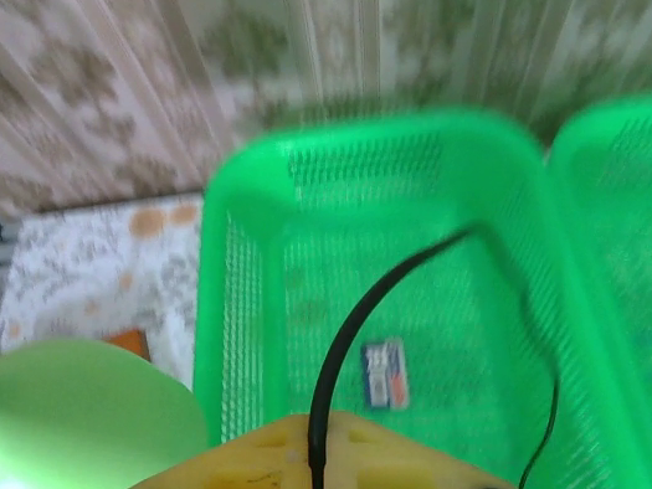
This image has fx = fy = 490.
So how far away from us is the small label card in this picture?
approximately 15.7 inches
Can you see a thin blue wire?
no
